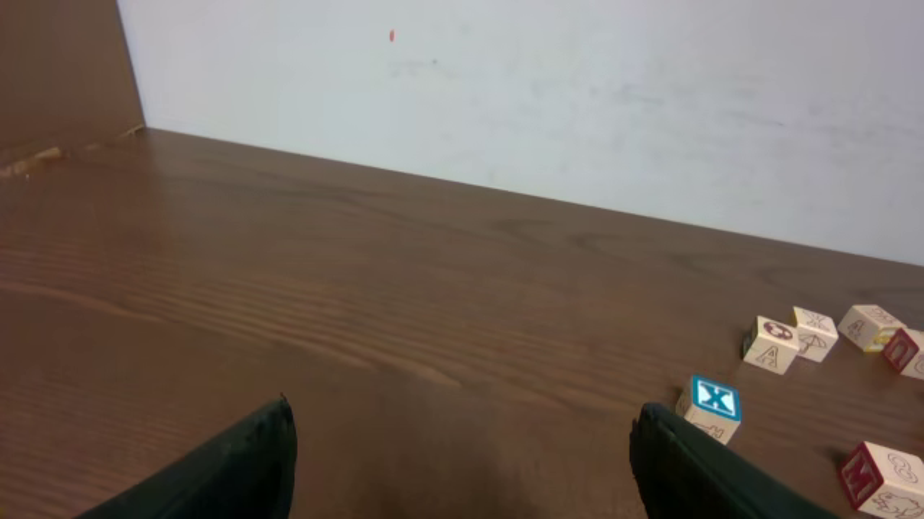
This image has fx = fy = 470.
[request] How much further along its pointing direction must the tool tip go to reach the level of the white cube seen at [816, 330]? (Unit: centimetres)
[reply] 24.3 cm ahead.
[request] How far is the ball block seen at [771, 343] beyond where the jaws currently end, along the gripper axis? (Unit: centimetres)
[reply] The ball block seen at [771, 343] is 22.7 cm ahead.
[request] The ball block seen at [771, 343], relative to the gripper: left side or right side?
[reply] Should be right.
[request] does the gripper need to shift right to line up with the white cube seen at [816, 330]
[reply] yes
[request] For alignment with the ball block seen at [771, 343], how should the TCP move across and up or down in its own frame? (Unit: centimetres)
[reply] To line the gripper up with the ball block seen at [771, 343] in its own frame, it should move 23.9 cm to the right and 14.5 cm down.
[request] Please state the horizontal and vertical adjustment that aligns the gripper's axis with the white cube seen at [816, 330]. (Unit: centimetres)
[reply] The sideways and vertical offset from the gripper's axis to the white cube seen at [816, 330] is 28.5 cm to the right and 14.5 cm down.
